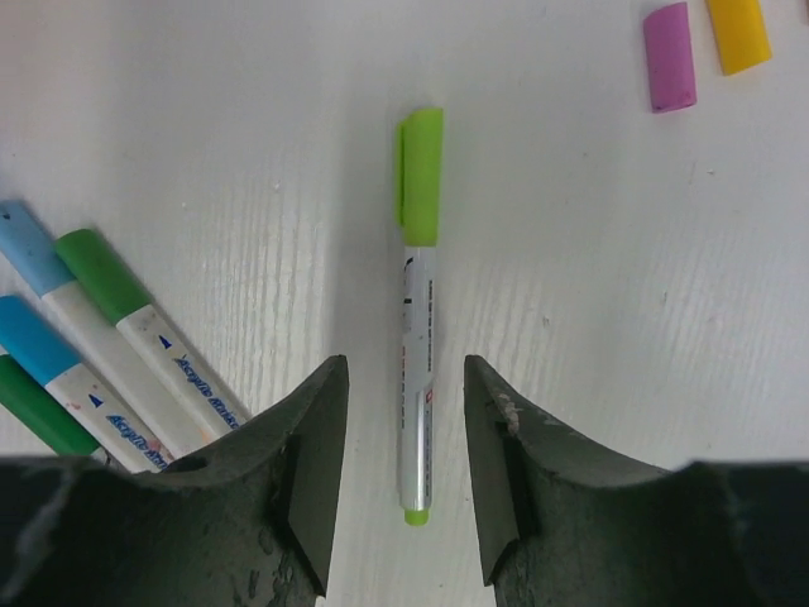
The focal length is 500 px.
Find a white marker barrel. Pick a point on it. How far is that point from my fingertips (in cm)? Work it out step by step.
Where the fingertips would meet: pixel (404, 366), depth ≈ 14.9 cm
White marker barrel: pixel (419, 367), depth ≈ 16.5 cm
Ahead = object depth - fingertip depth = 16.5 - 14.9 = 1.6 cm
Right of the fingertips ≈ 0.5 cm
Down from the fingertips ≈ 0.2 cm
Total distance = √(ahead² + right² + down²) = √(1.6² + 0.5² + 0.2²) = 1.7 cm
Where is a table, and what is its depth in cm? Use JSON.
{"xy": [228, 114], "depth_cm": 15.2}
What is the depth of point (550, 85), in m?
0.158
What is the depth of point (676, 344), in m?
0.178
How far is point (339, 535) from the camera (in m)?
0.183
